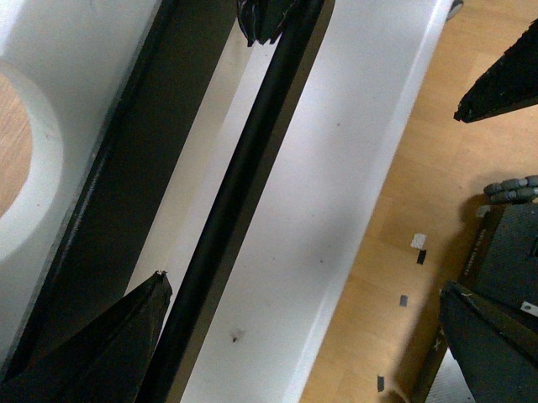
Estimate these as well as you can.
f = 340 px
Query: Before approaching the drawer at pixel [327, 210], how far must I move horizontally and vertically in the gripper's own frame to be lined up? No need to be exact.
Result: Go 3 cm to the right and 6 cm down.
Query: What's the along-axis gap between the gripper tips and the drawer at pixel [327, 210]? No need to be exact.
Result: Something like 13 cm.
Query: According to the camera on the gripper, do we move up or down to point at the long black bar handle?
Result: Move up in the image.
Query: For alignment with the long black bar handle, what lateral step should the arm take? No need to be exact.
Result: I'd say 2 cm to the left.
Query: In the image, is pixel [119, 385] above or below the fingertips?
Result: Pixel [119, 385] appears below the fingertips in the image.
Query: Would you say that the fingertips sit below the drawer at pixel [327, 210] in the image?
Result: Yes.
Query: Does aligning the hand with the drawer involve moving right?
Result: yes
